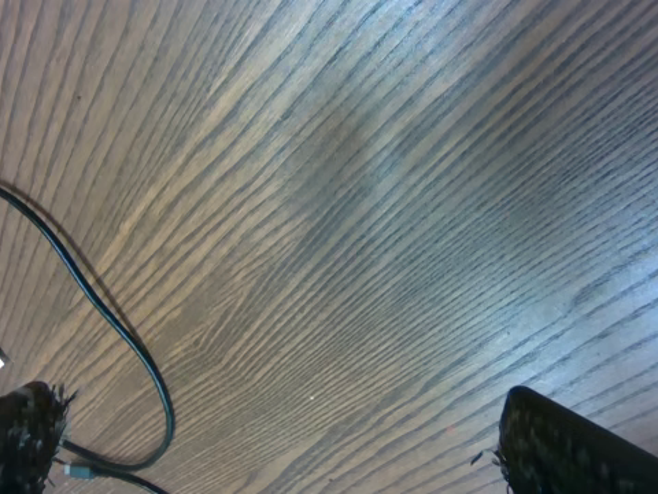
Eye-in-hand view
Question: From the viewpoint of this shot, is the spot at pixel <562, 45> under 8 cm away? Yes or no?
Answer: no

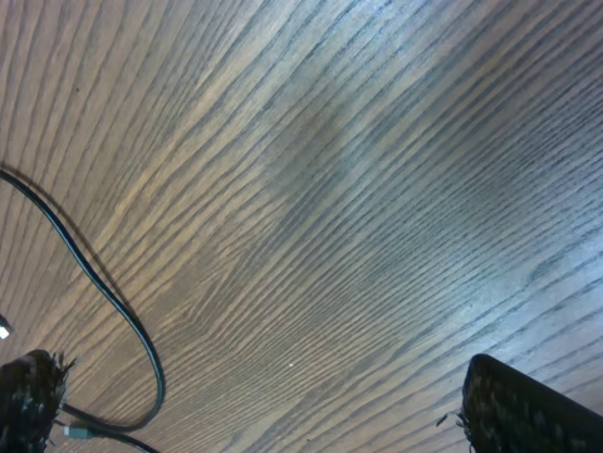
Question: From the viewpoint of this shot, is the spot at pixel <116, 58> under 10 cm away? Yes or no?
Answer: no

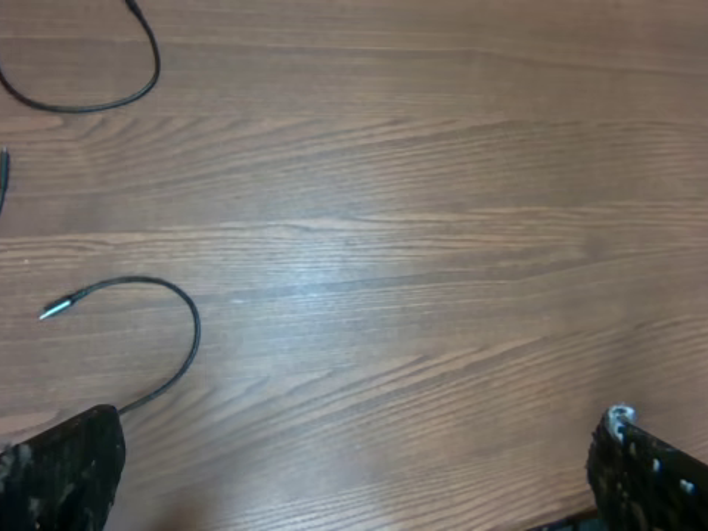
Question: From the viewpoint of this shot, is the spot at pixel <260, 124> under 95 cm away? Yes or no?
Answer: yes

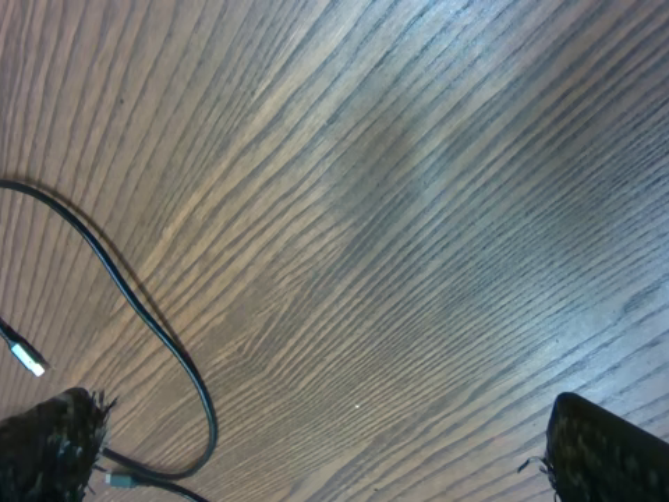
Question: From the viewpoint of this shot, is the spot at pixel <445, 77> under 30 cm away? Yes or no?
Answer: yes

